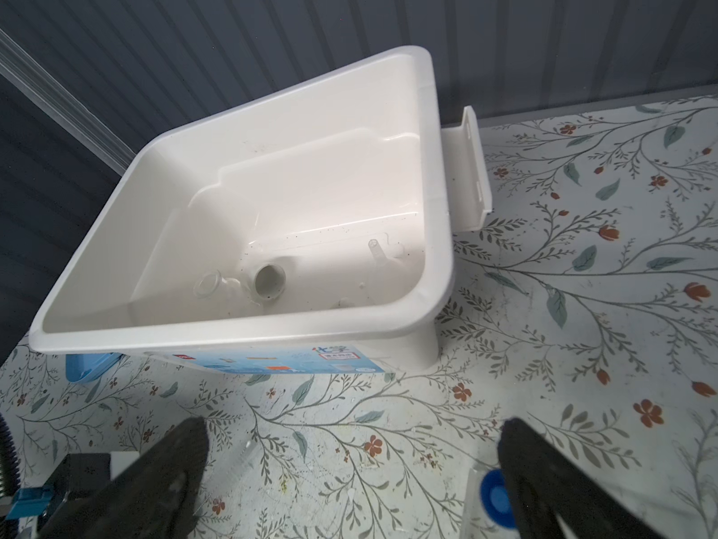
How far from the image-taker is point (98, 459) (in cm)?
20.4

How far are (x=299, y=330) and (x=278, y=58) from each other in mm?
453

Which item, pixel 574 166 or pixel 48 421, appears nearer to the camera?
pixel 574 166

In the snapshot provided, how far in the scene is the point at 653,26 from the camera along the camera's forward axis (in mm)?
325

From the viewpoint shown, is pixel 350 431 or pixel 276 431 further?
pixel 276 431

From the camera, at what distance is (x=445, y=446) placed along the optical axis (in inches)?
10.09

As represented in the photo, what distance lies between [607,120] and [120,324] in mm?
562

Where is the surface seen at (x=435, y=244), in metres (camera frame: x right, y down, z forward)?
(0.037, -0.012, 0.148)

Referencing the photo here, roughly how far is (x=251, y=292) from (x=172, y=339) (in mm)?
193

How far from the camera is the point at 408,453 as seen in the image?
0.263 m

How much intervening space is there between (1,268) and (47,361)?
8.86 inches

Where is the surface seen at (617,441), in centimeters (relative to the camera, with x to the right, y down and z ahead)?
(18.6, 11.5, 22.3)

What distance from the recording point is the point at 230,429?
1.074 feet

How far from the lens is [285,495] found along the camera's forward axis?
0.278 meters

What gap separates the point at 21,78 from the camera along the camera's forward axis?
21.90 inches

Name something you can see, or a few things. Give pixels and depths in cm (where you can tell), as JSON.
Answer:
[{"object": "blue cap", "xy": [493, 497]}, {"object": "small cup", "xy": [269, 280], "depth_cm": 37.6}, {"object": "small glass dish", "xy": [209, 284]}]

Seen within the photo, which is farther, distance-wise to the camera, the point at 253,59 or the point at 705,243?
the point at 253,59

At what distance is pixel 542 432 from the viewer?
0.240 m
